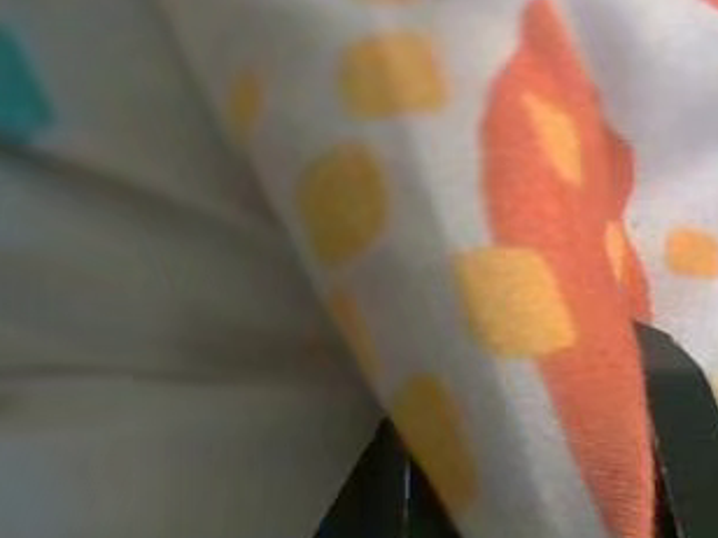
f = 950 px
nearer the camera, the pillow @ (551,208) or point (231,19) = The pillow @ (551,208).
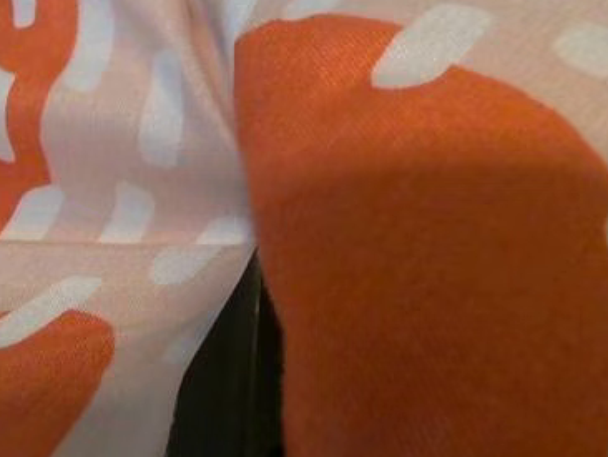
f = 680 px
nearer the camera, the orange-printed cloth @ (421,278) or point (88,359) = The orange-printed cloth @ (421,278).
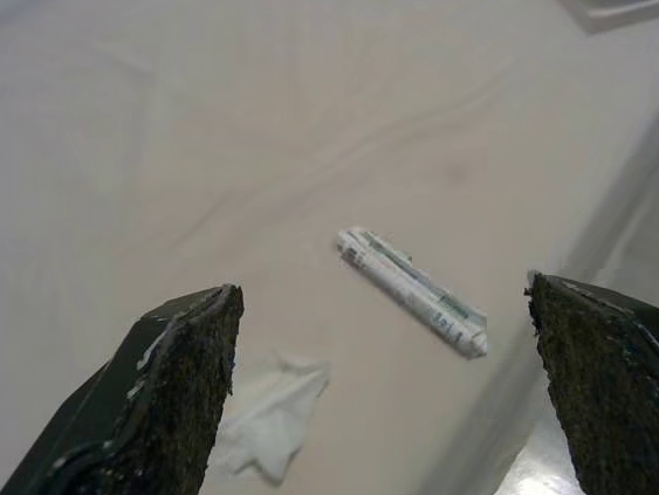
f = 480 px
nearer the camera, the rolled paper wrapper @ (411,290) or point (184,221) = The rolled paper wrapper @ (411,290).
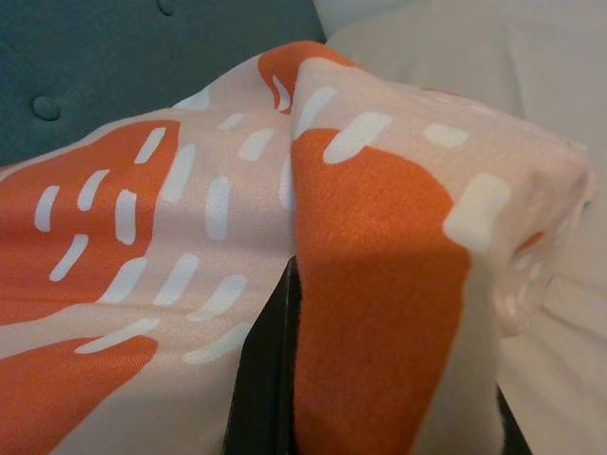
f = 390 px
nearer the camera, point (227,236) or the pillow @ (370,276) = The pillow @ (370,276).
